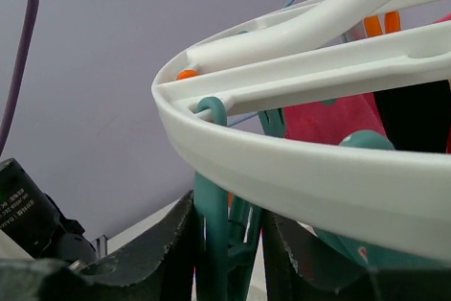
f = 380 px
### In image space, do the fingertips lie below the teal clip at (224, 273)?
No.

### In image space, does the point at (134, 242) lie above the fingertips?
No.

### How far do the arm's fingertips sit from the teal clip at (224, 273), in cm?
Approximately 3.0cm.

